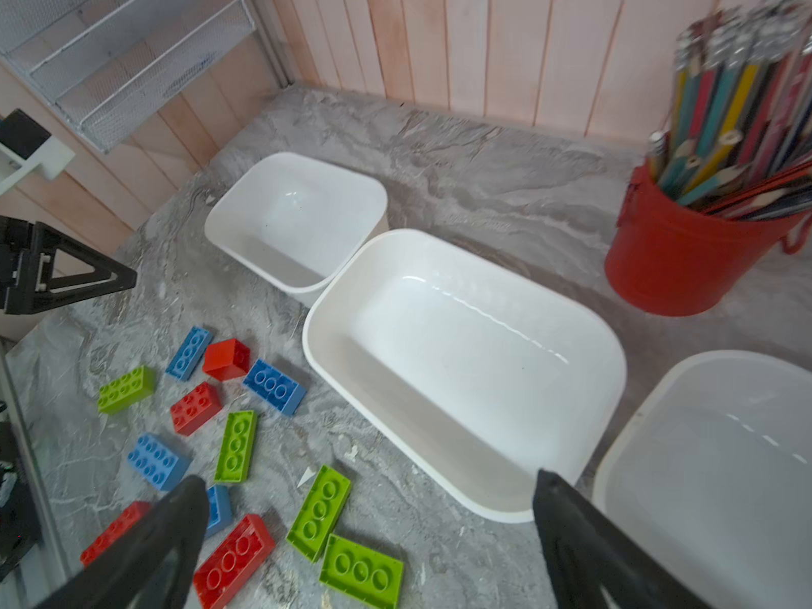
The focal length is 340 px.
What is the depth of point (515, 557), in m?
0.25
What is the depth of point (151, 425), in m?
0.41
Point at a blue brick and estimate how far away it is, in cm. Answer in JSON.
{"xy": [268, 381], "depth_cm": 36.9}
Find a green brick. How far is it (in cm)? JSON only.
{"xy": [326, 500], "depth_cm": 30.4}
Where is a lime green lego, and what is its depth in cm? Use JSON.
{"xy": [133, 387], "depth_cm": 42.3}
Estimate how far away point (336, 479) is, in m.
0.31
